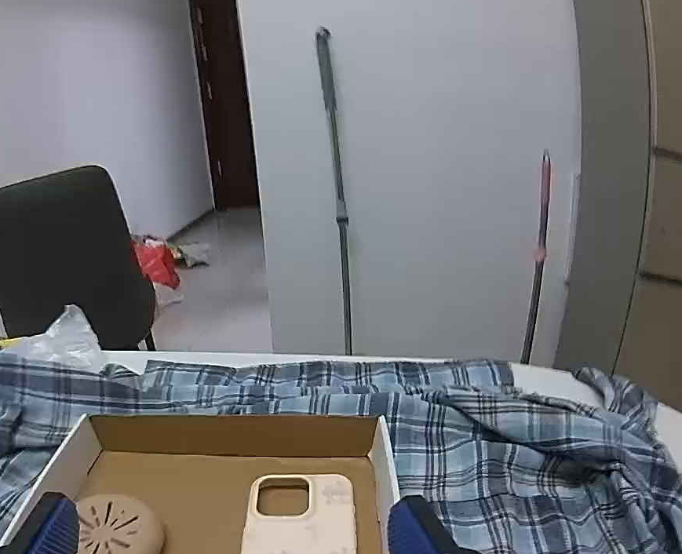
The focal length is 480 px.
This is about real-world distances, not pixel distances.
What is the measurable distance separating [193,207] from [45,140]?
181.7 centimetres

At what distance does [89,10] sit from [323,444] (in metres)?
3.00

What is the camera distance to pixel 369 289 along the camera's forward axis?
148.6cm

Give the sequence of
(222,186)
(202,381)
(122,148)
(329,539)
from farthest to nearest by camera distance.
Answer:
(222,186) → (122,148) → (202,381) → (329,539)

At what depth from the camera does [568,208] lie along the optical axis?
131.1cm

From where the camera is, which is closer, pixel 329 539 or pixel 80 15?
pixel 329 539

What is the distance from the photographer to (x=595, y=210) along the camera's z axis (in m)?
1.15

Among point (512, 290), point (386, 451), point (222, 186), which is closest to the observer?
point (386, 451)

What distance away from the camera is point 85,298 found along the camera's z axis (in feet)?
3.41

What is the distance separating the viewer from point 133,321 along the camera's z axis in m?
1.15

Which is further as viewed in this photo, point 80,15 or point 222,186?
point 222,186

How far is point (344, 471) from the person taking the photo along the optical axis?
0.34m

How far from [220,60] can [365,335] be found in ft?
10.57

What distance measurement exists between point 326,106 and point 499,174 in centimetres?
51.7

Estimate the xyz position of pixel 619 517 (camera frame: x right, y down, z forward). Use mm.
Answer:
(206, 149, 267)

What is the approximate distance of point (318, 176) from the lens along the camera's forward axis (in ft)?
4.57

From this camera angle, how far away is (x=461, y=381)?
0.47 m

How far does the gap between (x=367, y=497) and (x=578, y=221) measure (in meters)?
1.24

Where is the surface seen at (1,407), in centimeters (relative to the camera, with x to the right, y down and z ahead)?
(-28.6, 10.3, 32.5)

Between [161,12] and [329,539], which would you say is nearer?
[329,539]

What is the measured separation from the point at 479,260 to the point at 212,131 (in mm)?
3253

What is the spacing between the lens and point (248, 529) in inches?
10.77

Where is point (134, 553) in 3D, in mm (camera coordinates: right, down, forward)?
(-122, 168, 240)
